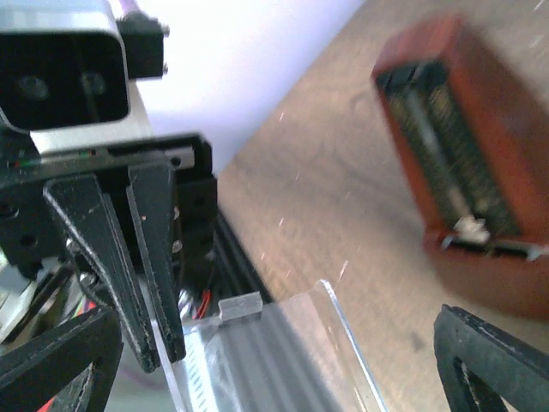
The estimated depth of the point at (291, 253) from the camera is 43.1 cm.
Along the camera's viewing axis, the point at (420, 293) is 29.0 cm out.
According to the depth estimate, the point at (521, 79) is 33.3 cm from the camera.
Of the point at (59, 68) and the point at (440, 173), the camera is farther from the point at (440, 173).
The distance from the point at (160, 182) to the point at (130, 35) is 5.6 cm.
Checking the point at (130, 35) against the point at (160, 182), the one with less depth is the point at (130, 35).
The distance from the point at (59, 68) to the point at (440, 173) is 18.2 cm.
